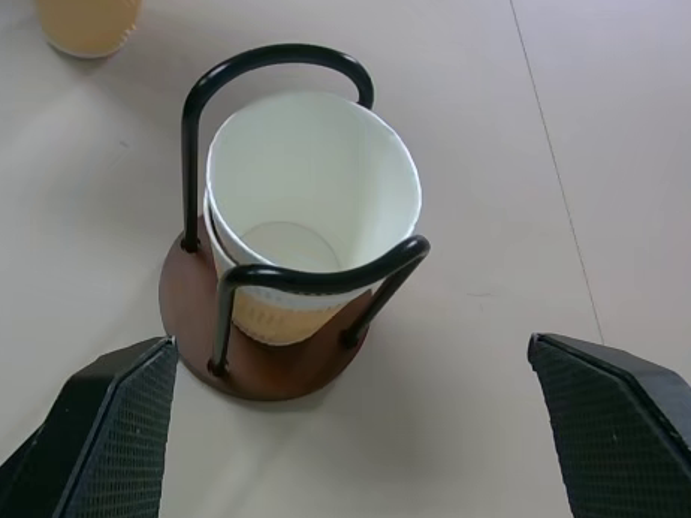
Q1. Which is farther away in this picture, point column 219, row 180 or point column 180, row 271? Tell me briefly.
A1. I think point column 180, row 271.

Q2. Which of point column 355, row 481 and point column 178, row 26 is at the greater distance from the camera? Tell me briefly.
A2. The farther one is point column 178, row 26.

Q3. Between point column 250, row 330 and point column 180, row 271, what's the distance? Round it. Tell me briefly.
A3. Roughly 5 cm in a straight line.

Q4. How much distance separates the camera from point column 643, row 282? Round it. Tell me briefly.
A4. Approximately 37 cm.

